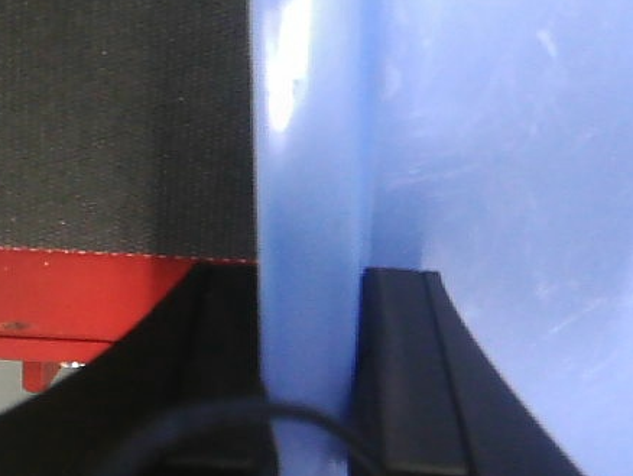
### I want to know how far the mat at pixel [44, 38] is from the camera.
20.4 cm.

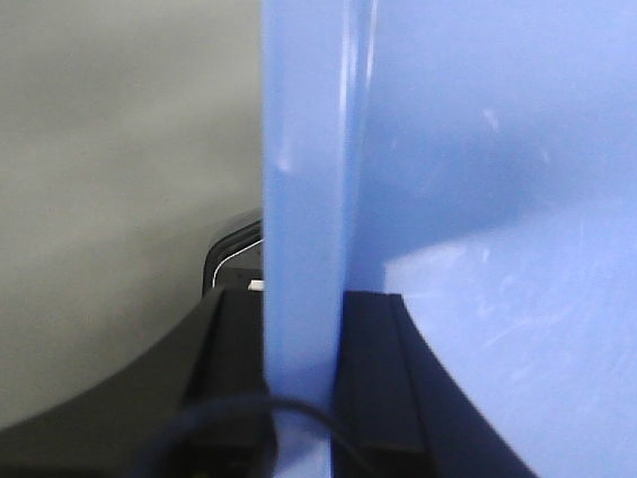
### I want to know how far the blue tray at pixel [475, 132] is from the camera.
12.5 cm.

